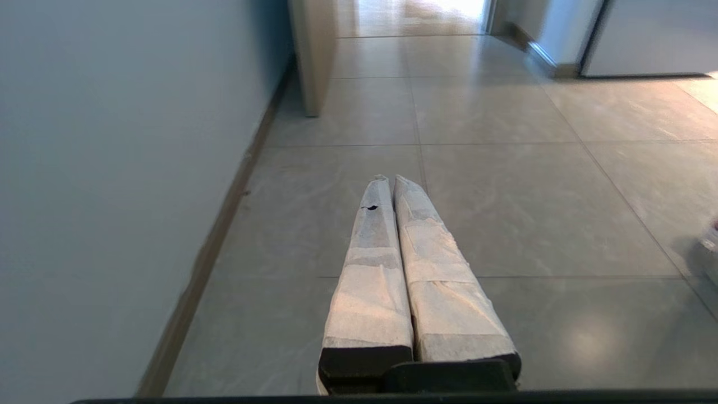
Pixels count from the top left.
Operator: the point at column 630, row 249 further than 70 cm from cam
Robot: Yes
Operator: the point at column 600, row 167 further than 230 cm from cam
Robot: No
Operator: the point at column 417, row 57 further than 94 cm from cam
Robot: Yes
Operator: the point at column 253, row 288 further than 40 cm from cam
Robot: Yes
